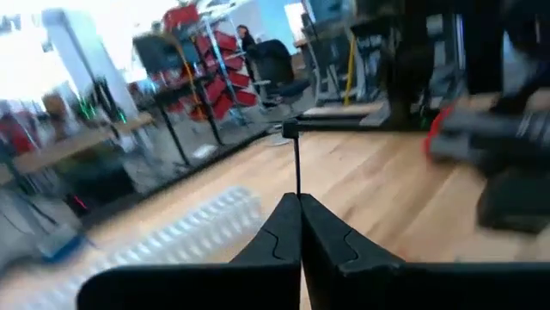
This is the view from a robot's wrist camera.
Q: which one closer to camera, the point at x=199, y=120 or the point at x=417, y=174?
A. the point at x=199, y=120 B. the point at x=417, y=174
A: B.
Q: Between the point at x=89, y=83 and the point at x=98, y=140, which is at greater depth?
A. the point at x=98, y=140 B. the point at x=89, y=83
A: B.
Q: Now determine: the point at x=295, y=197 or the point at x=93, y=117, which is farther from the camera?
A. the point at x=93, y=117 B. the point at x=295, y=197
A: A.
